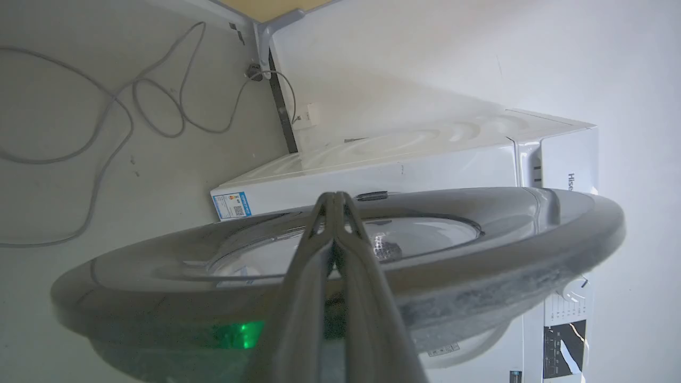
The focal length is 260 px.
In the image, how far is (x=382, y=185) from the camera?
57.2 centimetres

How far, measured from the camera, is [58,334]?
0.397 m

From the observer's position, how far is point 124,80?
1.794ft

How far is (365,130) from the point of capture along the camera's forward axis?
3.420ft

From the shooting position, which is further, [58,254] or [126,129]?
[126,129]

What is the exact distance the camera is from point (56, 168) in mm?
426

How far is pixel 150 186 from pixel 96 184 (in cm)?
10.5

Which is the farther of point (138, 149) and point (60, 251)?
point (138, 149)

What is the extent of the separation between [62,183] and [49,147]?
0.211 ft

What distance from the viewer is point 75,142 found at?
456mm

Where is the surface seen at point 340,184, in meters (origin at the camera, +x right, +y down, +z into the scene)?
(0.005, -0.003, 0.600)

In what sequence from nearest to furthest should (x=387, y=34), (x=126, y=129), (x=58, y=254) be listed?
(x=58, y=254), (x=126, y=129), (x=387, y=34)

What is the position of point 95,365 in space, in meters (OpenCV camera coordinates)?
(-0.437, 0.323, 0.436)

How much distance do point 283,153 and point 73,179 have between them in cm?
68.3

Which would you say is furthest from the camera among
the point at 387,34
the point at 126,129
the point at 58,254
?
the point at 387,34

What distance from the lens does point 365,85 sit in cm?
100.5

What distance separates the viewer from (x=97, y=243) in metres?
0.470

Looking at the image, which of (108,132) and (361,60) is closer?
(108,132)

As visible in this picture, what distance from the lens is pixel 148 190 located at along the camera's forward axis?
0.571 metres

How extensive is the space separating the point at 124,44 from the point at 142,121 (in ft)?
0.566

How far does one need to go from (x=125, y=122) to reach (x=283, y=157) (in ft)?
1.763

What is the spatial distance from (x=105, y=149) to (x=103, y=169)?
42 mm

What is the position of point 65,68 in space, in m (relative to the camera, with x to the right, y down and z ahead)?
(-0.506, -0.219, 0.449)
